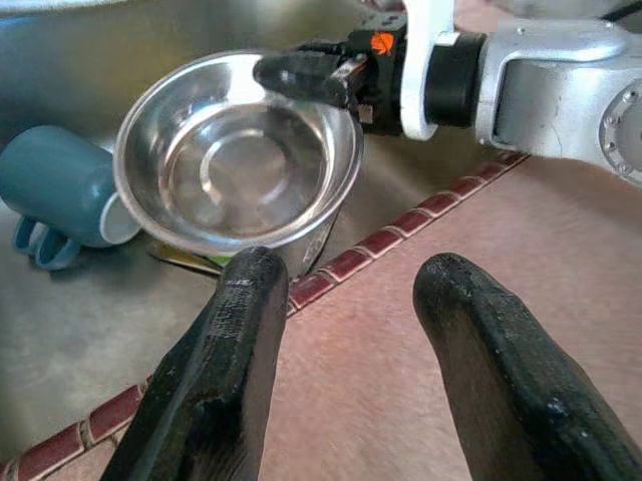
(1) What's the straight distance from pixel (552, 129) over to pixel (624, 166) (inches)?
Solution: 1.4
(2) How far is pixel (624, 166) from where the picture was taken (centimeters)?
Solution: 18.2
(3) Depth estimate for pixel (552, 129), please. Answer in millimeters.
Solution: 197
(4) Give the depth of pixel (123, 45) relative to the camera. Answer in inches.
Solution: 13.8
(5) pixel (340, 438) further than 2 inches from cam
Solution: Yes
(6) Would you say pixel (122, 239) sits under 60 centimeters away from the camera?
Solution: Yes
